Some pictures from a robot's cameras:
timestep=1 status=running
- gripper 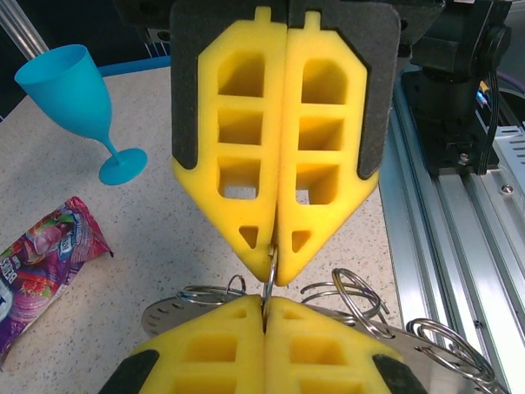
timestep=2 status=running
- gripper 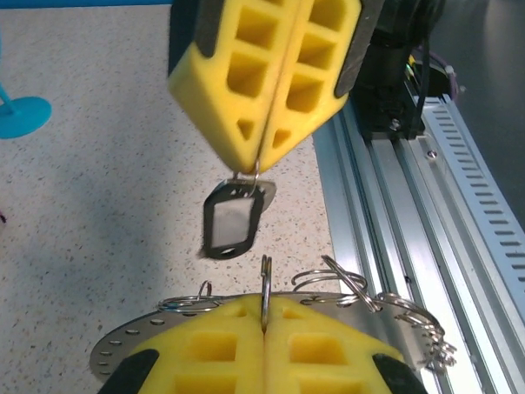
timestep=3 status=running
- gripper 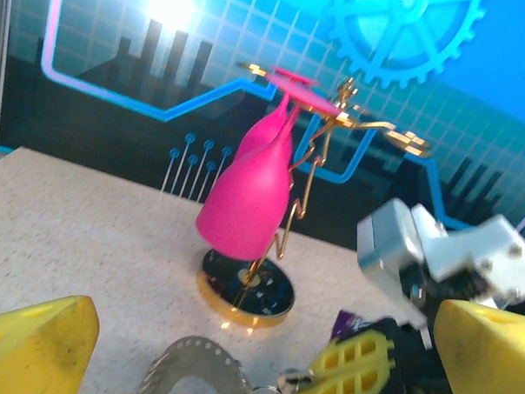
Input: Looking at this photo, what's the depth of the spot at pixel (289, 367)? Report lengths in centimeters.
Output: 42.7
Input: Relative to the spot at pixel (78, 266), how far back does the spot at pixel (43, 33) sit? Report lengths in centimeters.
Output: 10.9
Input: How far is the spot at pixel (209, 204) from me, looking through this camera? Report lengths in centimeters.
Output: 34.0
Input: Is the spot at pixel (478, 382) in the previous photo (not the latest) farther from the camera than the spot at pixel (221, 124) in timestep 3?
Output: no
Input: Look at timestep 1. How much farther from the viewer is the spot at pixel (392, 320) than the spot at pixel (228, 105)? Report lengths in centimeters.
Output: 20.5
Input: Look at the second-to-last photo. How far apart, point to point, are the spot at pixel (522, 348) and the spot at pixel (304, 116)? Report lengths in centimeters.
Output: 26.4
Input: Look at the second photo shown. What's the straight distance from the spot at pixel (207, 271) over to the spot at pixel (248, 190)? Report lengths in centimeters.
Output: 19.0
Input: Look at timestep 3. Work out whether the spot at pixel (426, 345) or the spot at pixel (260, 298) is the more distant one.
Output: spot at pixel (260, 298)
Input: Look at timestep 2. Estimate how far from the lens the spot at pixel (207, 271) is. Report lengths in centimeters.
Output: 28.4
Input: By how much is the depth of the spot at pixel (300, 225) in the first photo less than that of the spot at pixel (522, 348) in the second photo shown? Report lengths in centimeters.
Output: 16.2
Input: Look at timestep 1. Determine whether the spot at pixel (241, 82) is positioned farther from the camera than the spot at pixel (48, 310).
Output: no
